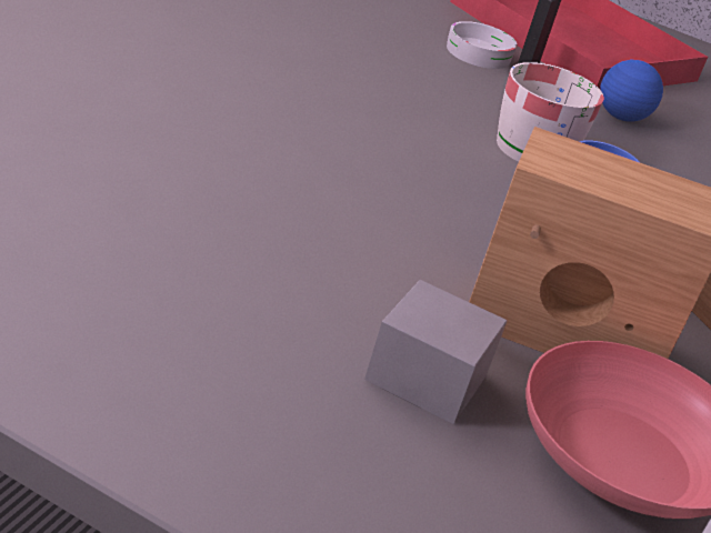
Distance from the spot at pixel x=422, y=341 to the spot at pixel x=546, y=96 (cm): 40.9
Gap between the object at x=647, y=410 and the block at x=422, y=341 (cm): 2.4
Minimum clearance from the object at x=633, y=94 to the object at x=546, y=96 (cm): 8.2
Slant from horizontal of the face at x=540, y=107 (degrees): 88
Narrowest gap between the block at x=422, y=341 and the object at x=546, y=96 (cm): 27.9
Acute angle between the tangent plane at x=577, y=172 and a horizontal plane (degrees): 0
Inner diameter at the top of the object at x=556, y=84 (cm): 7.5
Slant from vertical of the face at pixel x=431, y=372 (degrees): 0
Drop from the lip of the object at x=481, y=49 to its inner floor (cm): 1.5
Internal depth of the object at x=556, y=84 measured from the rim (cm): 5.8
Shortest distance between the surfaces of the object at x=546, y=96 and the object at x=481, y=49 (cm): 12.3
